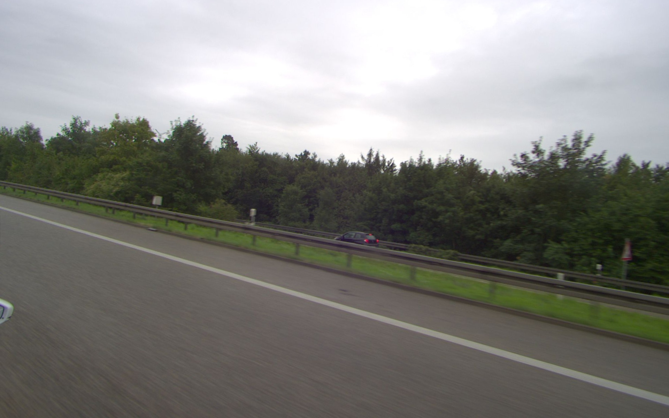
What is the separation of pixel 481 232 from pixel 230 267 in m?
25.7

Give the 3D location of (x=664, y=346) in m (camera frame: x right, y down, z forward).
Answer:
(5.74, 2.14, 6.00)

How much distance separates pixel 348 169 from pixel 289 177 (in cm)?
1471

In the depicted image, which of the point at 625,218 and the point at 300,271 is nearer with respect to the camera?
the point at 300,271

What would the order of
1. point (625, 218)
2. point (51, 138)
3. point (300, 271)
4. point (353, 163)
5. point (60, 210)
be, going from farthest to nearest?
point (353, 163) > point (51, 138) > point (625, 218) > point (60, 210) > point (300, 271)

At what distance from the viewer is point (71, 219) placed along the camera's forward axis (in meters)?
14.1

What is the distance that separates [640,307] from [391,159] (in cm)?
5026

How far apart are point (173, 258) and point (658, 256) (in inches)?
912

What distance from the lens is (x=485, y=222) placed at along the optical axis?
34965mm

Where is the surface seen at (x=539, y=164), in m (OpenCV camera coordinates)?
(15.62, -3.97, 26.32)

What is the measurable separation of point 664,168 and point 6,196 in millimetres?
54913

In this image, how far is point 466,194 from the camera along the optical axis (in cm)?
3227

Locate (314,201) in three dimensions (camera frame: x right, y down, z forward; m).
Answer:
(-3.50, -2.75, 56.80)

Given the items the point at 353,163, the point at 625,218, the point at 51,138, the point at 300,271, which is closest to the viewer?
the point at 300,271

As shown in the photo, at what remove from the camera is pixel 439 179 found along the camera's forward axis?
1334 inches

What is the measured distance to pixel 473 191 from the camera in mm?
30746

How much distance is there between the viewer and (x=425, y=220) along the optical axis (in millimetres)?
32674

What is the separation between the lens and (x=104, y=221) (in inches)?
597

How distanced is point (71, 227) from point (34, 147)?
115 ft

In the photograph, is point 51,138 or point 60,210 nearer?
point 60,210

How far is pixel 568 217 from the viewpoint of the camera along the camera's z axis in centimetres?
2345

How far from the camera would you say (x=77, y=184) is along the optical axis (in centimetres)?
2617

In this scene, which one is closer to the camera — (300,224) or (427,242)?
(427,242)
